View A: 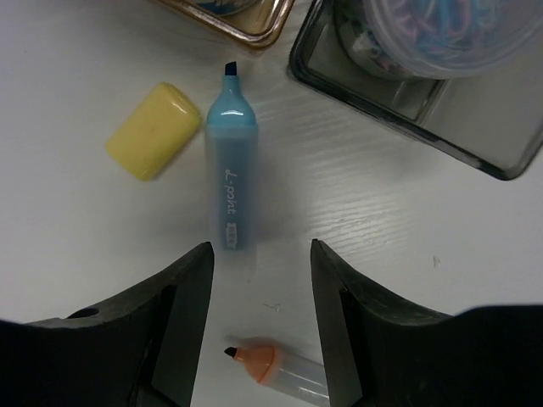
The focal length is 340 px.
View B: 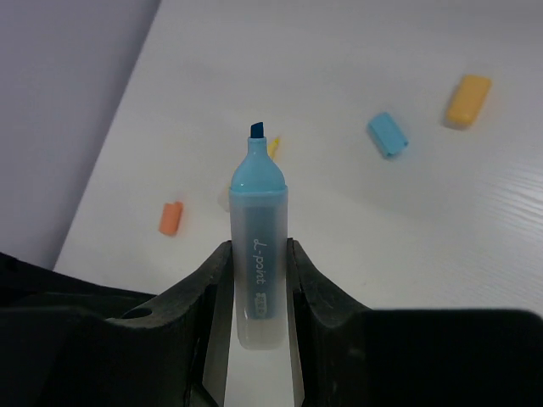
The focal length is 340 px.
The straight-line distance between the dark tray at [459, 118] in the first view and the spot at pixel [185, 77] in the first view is 130 mm.
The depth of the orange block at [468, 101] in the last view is 284 mm.
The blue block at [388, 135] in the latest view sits 313 mm from the camera.
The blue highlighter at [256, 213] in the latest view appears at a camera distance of 135 mm.
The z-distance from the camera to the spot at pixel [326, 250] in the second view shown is 338 mm.
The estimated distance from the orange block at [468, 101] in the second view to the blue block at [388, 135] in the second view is 70 mm.
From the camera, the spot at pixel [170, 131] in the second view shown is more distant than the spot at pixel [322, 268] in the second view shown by 142 mm.
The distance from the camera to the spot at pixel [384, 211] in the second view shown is 317 mm.
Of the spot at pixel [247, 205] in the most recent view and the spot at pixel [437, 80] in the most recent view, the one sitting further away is the spot at pixel [437, 80] in the most recent view.
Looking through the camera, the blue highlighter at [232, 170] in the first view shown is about 151 mm away.
